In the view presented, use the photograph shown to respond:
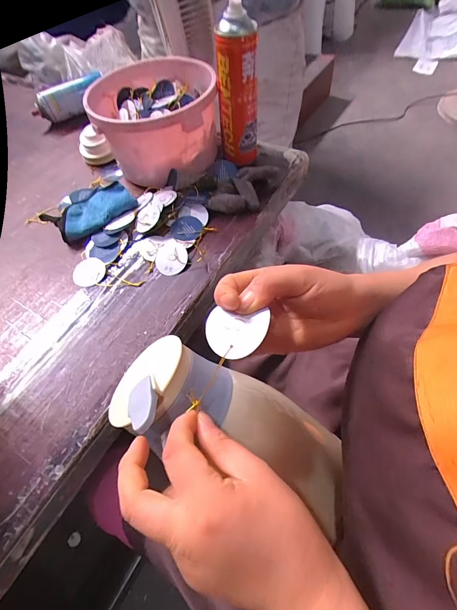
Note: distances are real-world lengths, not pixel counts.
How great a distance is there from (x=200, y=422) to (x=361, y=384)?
123mm

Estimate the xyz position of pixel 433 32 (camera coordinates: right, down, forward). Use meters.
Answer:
(0.903, -1.201, 1.391)

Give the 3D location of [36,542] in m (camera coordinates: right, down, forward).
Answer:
(-0.213, 0.263, 0.349)

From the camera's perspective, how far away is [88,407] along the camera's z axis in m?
0.380

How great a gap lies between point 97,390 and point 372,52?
1.781 metres

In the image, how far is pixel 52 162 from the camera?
26.37 inches

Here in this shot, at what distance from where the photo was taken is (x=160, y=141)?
492mm

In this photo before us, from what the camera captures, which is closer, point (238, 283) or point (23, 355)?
point (238, 283)

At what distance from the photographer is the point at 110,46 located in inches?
46.81

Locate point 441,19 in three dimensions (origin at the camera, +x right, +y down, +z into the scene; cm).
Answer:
(92.8, -124.3, 137.0)

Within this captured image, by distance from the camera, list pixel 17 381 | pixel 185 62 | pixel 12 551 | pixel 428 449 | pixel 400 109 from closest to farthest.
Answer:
pixel 428 449, pixel 12 551, pixel 17 381, pixel 185 62, pixel 400 109

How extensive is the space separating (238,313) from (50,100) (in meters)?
0.784

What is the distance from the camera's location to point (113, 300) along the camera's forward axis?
462 mm

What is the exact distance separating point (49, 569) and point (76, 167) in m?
0.997

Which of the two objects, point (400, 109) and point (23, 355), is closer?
point (23, 355)

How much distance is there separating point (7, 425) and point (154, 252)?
297 mm

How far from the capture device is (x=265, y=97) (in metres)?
0.981

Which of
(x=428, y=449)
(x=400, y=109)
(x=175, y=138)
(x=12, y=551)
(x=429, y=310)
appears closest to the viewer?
(x=428, y=449)

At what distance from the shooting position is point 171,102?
602 millimetres

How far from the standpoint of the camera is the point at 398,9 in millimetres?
1304

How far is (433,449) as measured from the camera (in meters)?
0.158

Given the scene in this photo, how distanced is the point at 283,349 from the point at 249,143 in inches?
17.19

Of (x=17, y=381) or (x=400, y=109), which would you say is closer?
(x=17, y=381)
